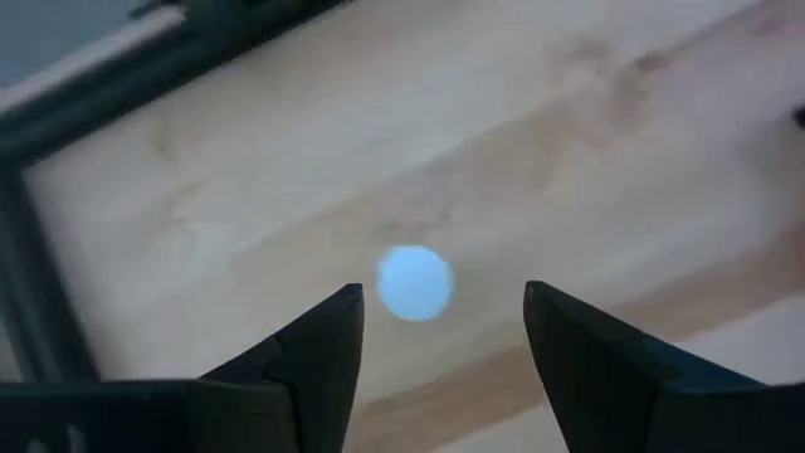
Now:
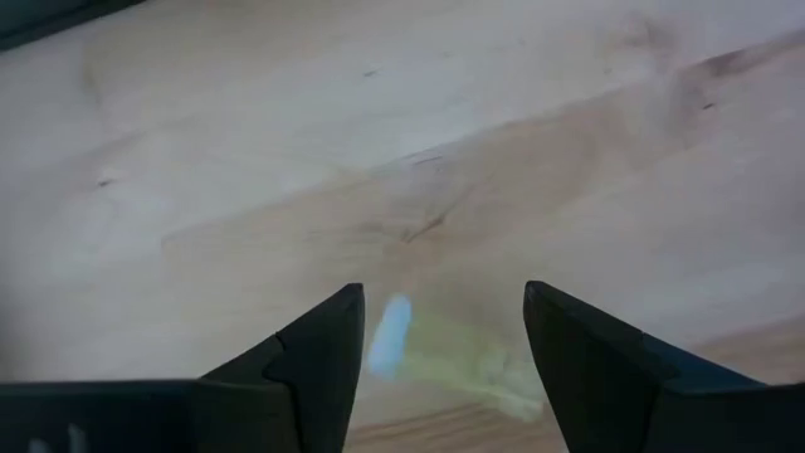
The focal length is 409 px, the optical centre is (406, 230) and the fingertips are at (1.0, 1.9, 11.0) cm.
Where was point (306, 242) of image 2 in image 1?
[339, 246]
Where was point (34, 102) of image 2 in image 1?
[122, 165]
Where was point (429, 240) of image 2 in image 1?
[430, 234]
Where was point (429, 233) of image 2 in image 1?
[430, 228]
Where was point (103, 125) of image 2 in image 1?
[175, 175]
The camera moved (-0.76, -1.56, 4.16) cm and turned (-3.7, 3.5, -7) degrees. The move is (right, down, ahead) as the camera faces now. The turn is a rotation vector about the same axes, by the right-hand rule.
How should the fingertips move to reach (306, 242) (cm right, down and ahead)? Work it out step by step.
Same point in image 1: (339, 246)
Lens distortion: small
Corrected for the turn = (339, 246) rotated by (3.7, -3.5, 7) degrees = (313, 210)
Disparity in y = 210 - 242 = -32 px
Pixels from centre = 210 - 230 = -20 px
Depth = (focal length · move down - pixels from centre · move ahead) / disparity = (409 · (-1.56) - (-20) · 4.16) / (-32) = (-638.04 - (-83.2)) / (-32) = -554.84 / (-32) = 17.3 cm
Right of the camera = (x - centre x) · depth / focal length = (306 - 406) · 17.3 / 409 = -4.2 cm
Down from the camera = (y - centre y) · depth / focal length = (242 - 230) · 17.3 / 409 = 0.5 cm
From the fingertips = (right, down, depth) - fingertips = (-4.2, 0.5, 17.3) - (1.0, 1.9, 11.0) = (-5.2, -1.4, 6.3) cm
Between the fingers? no
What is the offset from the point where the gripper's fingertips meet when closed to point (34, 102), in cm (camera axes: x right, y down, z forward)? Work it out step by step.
Same point in image 1: (122, 165)
Lens distortion: small
Corrected for the turn = (122, 165) rotated by (3.7, -3.5, 7) degrees = (91, 96)
Disparity in x = 91 - 34 = 57 px
Pixels from centre = 91 - 406 = -315 px
Depth = (focal length · move right - pixels from centre · move ahead) / disparity = (409 · (-0.76) - (-315) · 4.16) / 57 = (-310.84 - (-1310.4)) / 57 = 999.56 / 57 = 17.5 cm
Right of the camera ≈ -16.1 cm
Down from the camera ≈ -5.6 cm
From the fingertips = (right, down, depth) - fingertips = (-16.1, -5.6, 17.5) - (1.0, 1.9, 11.0) = (-17.1, -7.5, 6.5) cm
Between the fingers? no
